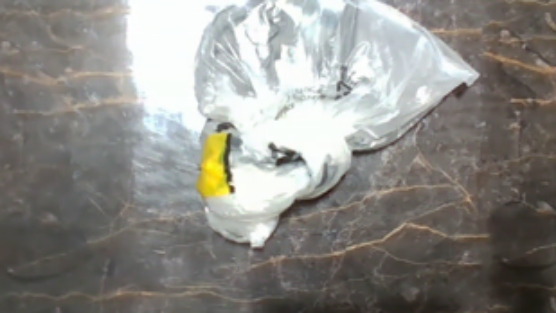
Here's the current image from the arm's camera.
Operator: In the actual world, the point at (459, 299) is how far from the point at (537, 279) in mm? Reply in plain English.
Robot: It's about 42mm.
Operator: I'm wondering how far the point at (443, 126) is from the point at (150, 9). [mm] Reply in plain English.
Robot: The distance is about 163mm.
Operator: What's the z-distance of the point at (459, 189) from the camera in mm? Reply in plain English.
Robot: About 426mm.
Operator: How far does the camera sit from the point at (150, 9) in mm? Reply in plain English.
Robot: It's 421mm away.
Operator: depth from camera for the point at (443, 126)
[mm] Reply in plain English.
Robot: Roughly 425mm.
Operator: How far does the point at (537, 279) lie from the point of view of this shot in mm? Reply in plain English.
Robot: 429mm or so.
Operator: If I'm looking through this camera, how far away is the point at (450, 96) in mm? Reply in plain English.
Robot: Its depth is about 424mm.
